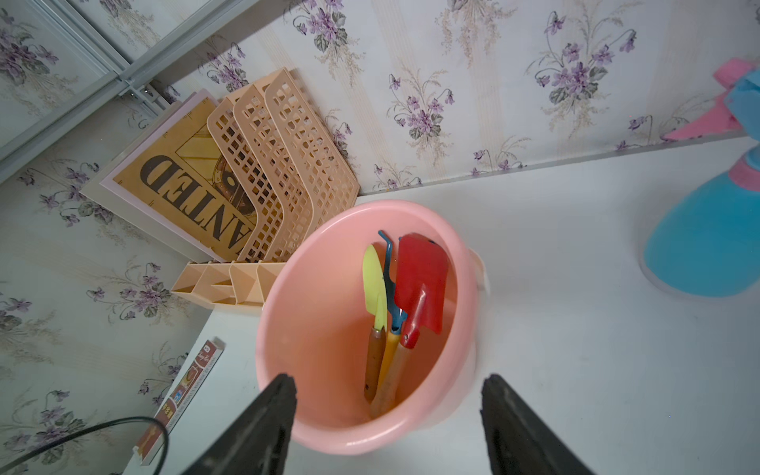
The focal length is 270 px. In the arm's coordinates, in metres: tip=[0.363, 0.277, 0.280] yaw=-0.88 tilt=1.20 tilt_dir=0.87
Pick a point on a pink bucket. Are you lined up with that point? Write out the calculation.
Pink bucket: pixel (318, 320)
Going straight down, the gripper lands at: (489, 448)
Gap right in the picture ≈ -0.158 m
Gap up in the picture ≈ 0.111 m
Picture right, in the arm's axes = (cos(yaw), sin(yaw)) = (cos(-0.88), sin(-0.88)) = (0.637, -0.771)
Picture up, in the arm's axes = (-sin(yaw), cos(yaw)) = (0.771, 0.637)
Move = gap right × picture right + gap up × picture up = -0.158 × (0.637, -0.771) + 0.111 × (0.771, 0.637) = (-0.015, 0.193) m
New position = tip + move = (0.363, 0.277) + (-0.015, 0.193) = (0.348, 0.470) m
Length of the move = √((-0.015)² + 0.193²) = 0.194 m
Lined up (within 0.02 m)? 0.194 ≥ 0.02, so no
